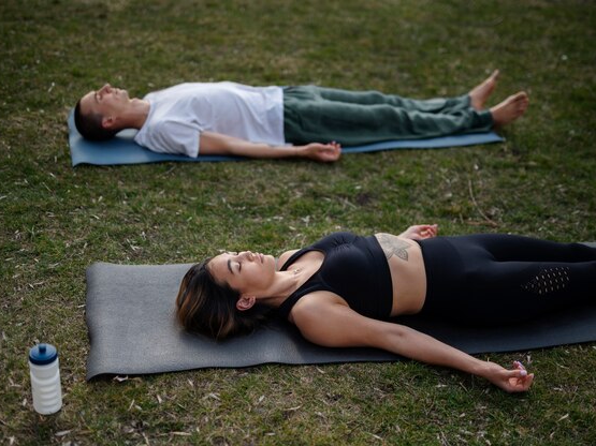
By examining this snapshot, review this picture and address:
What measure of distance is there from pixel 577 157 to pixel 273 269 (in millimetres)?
3683

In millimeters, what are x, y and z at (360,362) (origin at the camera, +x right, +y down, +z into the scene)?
(352, 791, 3755)

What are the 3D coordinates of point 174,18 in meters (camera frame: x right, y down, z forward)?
(-1.60, -2.65, 8.60)

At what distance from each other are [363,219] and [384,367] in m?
1.67

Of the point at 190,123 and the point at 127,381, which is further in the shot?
the point at 190,123

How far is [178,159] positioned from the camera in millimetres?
5732

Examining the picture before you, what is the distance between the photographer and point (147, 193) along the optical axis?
524cm

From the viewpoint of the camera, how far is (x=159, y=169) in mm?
5574

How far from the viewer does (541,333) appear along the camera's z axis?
4.03 m

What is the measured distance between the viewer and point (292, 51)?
8055mm

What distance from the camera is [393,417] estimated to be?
11.2ft

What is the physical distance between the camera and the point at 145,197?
5.18 meters

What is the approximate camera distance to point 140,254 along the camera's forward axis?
15.1 ft

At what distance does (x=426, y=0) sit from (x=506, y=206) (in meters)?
5.58

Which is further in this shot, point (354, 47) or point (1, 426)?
point (354, 47)

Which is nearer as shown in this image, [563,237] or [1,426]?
[1,426]

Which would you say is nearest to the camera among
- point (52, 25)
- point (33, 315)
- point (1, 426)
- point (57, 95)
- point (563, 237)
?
point (1, 426)

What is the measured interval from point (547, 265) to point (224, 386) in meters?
2.05

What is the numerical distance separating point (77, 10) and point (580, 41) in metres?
6.55

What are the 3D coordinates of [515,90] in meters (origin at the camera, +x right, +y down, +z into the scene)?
(2.44, -1.48, 7.46)

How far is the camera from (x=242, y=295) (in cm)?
379

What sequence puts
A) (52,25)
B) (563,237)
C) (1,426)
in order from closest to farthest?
1. (1,426)
2. (563,237)
3. (52,25)

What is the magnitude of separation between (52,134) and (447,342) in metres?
3.91
